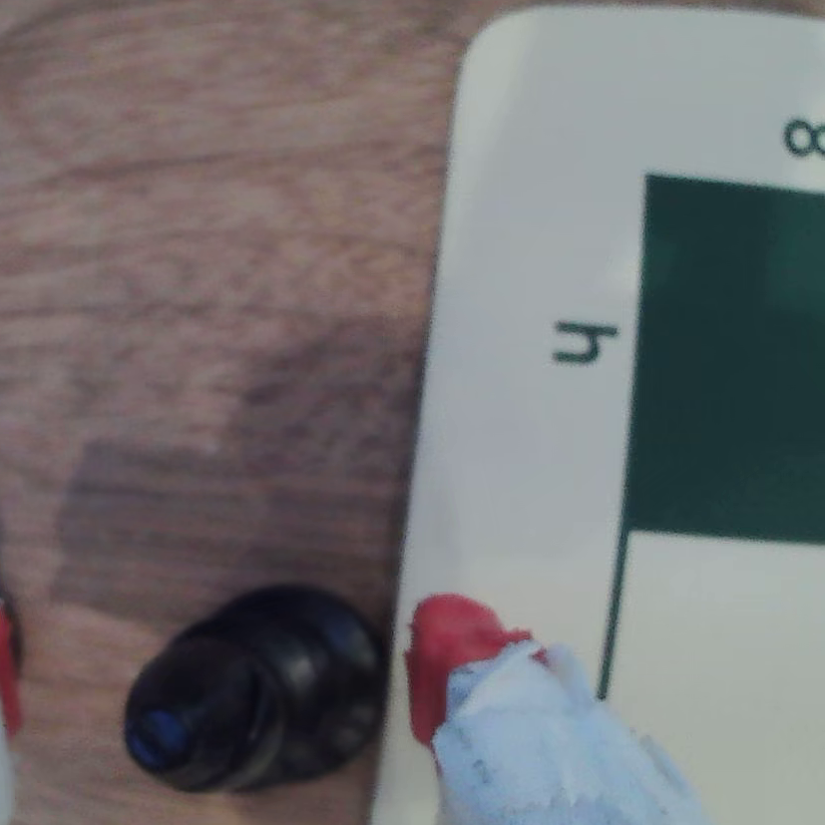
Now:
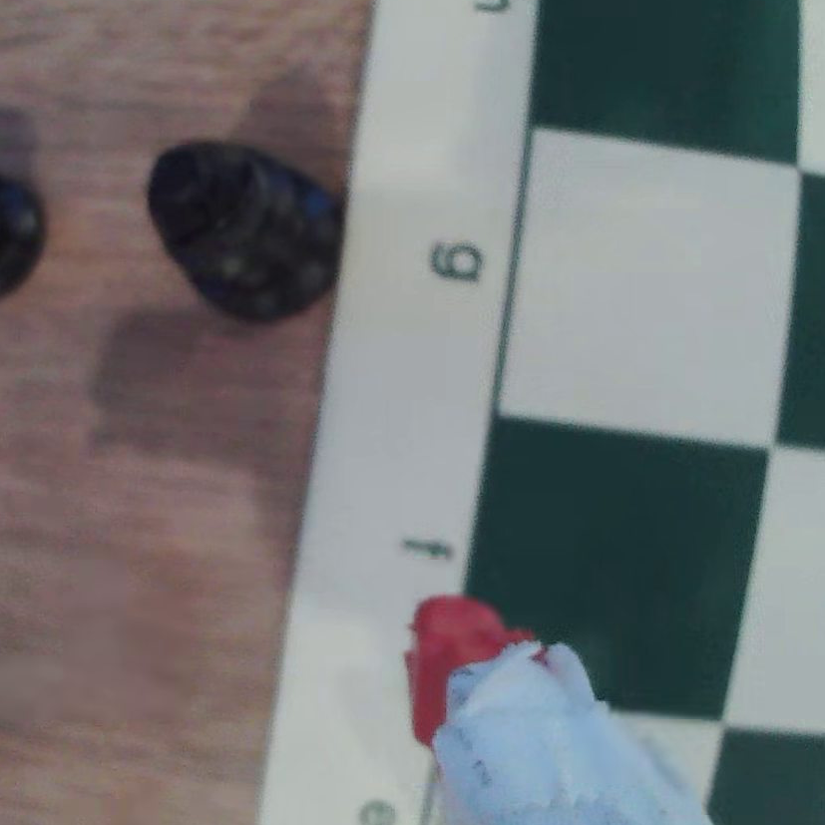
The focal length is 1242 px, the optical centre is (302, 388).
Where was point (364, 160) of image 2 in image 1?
[417, 570]
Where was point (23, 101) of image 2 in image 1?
out of view
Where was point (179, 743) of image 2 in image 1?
out of view
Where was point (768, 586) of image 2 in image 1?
out of view
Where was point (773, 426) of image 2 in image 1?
out of view
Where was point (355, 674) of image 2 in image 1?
out of view
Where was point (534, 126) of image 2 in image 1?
[634, 518]
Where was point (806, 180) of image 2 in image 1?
out of view
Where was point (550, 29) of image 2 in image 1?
[655, 382]
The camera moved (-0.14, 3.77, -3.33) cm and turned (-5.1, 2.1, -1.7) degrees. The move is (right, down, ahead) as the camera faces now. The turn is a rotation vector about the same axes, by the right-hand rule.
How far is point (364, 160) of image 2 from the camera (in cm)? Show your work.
Same point in image 1: (417, 570)
Lens distortion: small
Corrected for the turn = (417, 570) rotated by (5.1, -2.1, 1.7) degrees = (367, 461)
Shift in y = 461 − 160 = 301 px
Pixels from centre = 461 − 388 = 73 px
Depth = (focal length × move down − pixels from centre × move ahead) ÷ shift = (1242 × 3.77 − 73 × (-3.33)) ÷ 301 = (4682.34 − (-243.09)) ÷ 301 = 4925.43 ÷ 301 = 16.4 cm
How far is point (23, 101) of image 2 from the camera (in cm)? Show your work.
Same point in image 1: out of view, so can't triangulate
Depth by eye ≈ 17.0 cm
